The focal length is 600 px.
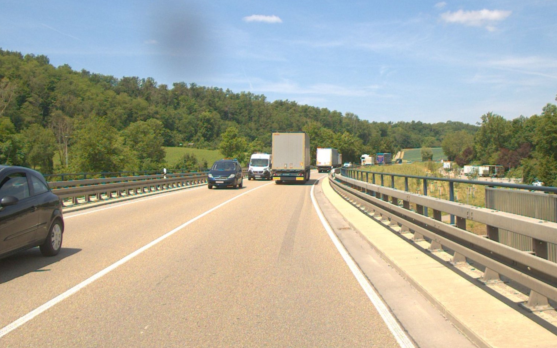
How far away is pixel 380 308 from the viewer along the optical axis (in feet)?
20.6

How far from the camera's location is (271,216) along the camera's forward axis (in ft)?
57.6

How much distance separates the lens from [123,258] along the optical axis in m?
9.58

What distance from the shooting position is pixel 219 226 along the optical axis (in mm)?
14645

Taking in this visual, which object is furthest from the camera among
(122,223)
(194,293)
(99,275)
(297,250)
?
(122,223)

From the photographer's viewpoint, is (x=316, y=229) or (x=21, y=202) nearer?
(x=21, y=202)

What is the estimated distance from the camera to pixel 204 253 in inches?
405

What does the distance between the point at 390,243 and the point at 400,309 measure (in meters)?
4.56

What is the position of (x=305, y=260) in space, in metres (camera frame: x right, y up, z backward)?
(0.43, -1.30, -9.47)

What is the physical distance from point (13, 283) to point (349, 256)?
5110 millimetres

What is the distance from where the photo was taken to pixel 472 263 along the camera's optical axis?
27.1ft

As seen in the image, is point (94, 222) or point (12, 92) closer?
point (94, 222)

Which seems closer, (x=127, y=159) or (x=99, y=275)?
(x=99, y=275)

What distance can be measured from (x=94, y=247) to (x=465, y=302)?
699 centimetres

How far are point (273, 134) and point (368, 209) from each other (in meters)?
27.3

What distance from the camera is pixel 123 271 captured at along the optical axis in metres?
8.48

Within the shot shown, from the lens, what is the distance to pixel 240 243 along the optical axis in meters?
11.5

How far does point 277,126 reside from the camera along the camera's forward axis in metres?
45.1

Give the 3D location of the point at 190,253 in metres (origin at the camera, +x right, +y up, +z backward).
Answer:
(-1.47, -1.26, -10.08)

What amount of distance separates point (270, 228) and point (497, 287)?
8.00 metres

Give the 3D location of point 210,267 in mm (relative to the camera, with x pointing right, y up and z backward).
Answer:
(-994, -1299, -8752)

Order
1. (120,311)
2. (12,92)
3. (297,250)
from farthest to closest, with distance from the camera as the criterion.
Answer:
(12,92) → (297,250) → (120,311)

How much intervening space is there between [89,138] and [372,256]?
65398mm
